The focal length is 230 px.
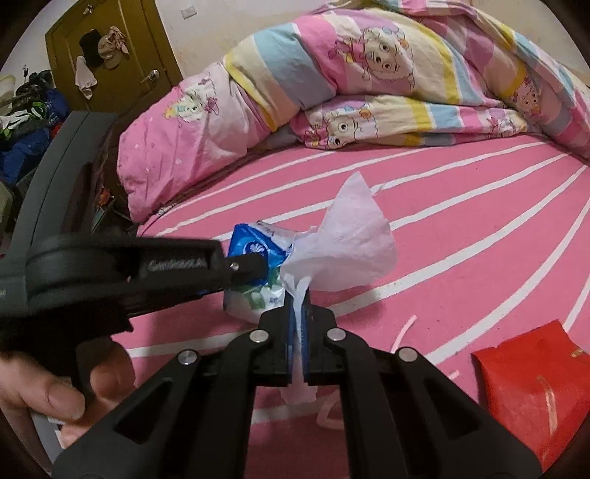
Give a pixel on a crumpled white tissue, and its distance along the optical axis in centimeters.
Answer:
[350,243], 10.5 centimeters

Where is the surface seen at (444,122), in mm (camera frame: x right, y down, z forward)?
(246, -191, 283)

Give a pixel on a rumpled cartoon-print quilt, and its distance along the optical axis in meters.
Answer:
(369,74), 0.277 meters

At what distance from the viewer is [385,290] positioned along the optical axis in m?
0.17

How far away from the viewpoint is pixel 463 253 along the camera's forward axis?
0.17 meters

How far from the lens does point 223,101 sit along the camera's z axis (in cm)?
32.2

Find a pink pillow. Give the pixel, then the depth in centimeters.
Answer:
(177, 147), 34.0 centimeters

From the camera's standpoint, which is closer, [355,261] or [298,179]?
[355,261]

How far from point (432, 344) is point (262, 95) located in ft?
1.29

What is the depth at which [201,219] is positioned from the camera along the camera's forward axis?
31.4cm

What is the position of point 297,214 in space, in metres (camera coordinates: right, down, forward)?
(0.001, -0.026, 0.265)

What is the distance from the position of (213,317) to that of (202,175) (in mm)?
272

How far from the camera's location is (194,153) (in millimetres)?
343

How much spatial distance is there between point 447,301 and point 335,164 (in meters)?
0.25

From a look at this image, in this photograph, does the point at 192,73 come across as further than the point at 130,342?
Yes

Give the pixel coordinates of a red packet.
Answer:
(535, 387)

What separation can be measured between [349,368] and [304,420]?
96mm

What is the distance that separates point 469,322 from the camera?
0.420ft

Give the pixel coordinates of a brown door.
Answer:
(111, 48)

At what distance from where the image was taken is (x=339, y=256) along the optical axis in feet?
0.35

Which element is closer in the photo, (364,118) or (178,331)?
(178,331)

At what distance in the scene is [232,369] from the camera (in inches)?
2.43
